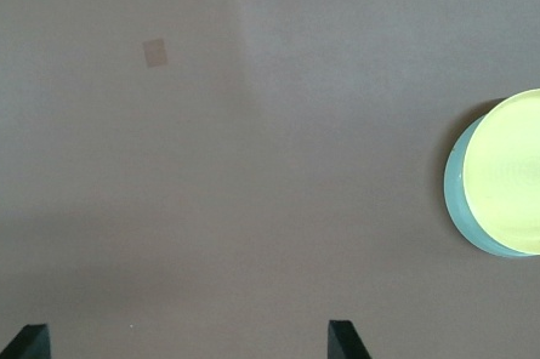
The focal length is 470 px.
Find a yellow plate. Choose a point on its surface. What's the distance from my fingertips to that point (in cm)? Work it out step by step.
Where the fingertips would meet: pixel (191, 331), depth ≈ 16.4 cm
Yellow plate: pixel (534, 166), depth ≈ 53.5 cm
Forward = object depth − fingertip depth = 53.5 − 16.4 = 37.1 cm
Right of the fingertips ≈ 37.0 cm
Down from the fingertips ≈ -4.7 cm
Total distance = √(forward² + right² + down²) = √(37.1² + 37.0² + (-4.7)²) = 52.6 cm
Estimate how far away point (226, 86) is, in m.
0.535
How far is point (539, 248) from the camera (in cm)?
52.4
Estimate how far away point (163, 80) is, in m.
0.532
